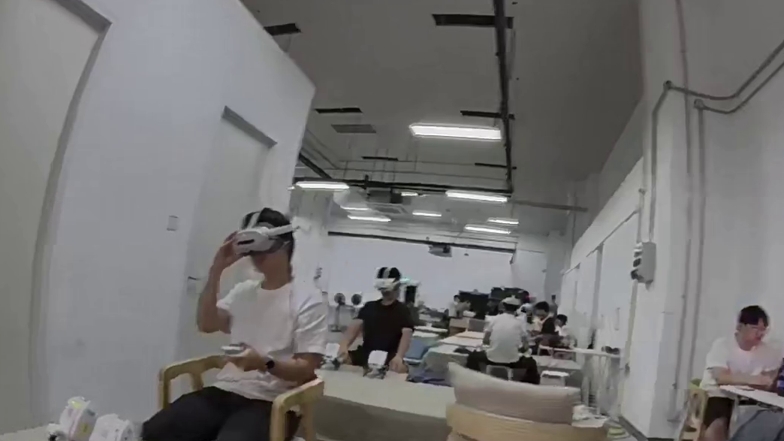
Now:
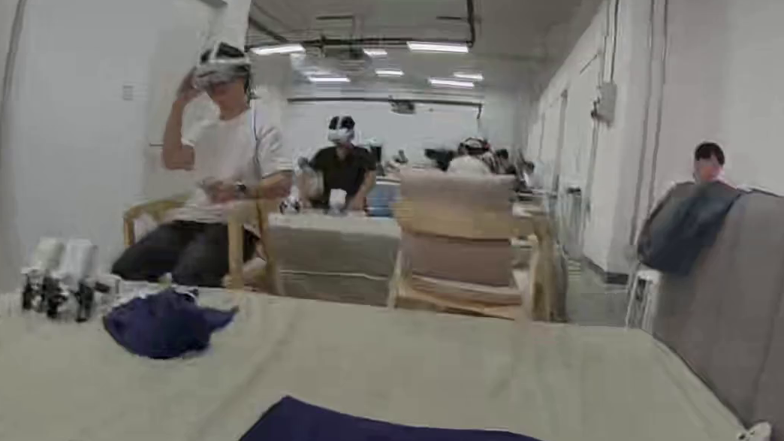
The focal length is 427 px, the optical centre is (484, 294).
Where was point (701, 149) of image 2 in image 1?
[746, 313]
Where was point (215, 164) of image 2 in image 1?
[253, 329]
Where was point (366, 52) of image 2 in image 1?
[406, 195]
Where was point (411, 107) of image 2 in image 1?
[447, 249]
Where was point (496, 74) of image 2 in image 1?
[529, 219]
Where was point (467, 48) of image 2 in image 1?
[504, 197]
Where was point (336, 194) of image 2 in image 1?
[377, 355]
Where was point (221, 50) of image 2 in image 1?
[265, 216]
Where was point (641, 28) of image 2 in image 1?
[680, 186]
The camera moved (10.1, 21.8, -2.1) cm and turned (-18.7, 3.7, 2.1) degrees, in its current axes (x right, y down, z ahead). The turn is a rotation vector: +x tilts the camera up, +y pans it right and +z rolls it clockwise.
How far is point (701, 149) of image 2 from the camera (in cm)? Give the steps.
Same point in image 1: (746, 313)
Lens distortion: too large to triangulate
Depth ≈ 257.7 cm
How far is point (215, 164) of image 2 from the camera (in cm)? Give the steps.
Same point in image 1: (253, 329)
Lens distortion: too large to triangulate
Depth ≈ 134.4 cm
